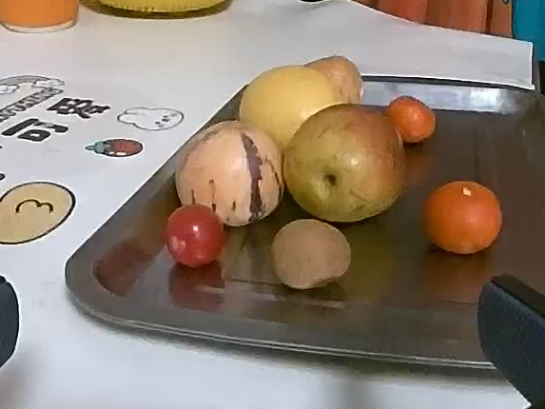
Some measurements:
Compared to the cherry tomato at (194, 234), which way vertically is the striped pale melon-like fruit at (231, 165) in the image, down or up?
Up.
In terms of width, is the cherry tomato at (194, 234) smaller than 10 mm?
No.
